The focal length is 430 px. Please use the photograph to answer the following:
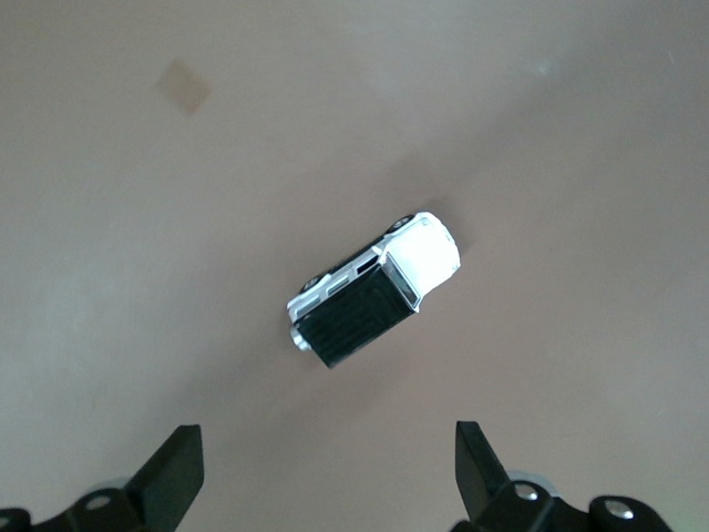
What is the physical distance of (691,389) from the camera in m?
0.380

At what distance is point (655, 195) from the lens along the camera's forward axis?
0.328m

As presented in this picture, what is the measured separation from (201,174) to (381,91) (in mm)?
137

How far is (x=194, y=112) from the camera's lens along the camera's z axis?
286mm

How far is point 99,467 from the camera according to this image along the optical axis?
1.162 ft

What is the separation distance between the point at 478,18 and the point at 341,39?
9.2 centimetres

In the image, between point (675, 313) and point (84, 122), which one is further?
point (675, 313)

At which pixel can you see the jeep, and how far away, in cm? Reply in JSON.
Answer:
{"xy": [376, 290], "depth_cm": 28.5}

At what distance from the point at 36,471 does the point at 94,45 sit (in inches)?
13.11

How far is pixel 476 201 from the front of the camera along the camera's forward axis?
31.9cm

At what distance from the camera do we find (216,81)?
0.282 metres

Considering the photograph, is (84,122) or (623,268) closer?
(84,122)

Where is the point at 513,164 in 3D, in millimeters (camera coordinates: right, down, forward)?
(114, -78, 313)

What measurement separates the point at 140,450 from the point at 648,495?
0.470 m

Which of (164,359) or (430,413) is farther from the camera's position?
(430,413)

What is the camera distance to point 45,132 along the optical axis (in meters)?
0.282

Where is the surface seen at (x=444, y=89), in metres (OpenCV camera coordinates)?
(0.060, -0.125, 0.295)

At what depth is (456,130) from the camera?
30.3 cm
